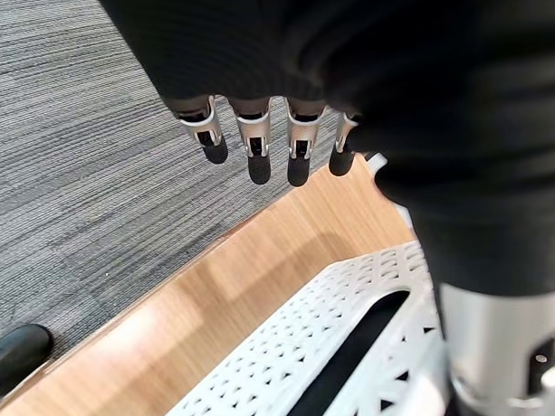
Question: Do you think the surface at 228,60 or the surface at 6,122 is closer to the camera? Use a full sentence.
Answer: Of the surface at 228,60 and the surface at 6,122, the lower depth value goes to the surface at 228,60.

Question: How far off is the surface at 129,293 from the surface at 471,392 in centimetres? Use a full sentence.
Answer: The estimated distance from the surface at 129,293 to the surface at 471,392 is 55.3 cm.

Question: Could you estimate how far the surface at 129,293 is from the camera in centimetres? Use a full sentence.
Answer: From where the picture was taken, the surface at 129,293 is about 50.6 cm away.

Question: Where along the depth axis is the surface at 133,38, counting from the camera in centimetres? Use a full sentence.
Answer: The surface at 133,38 lies at roughly 7.5 cm from the camera.

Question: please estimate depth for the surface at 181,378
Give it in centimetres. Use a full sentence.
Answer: The photo places the surface at 181,378 at a depth of 17.3 cm.

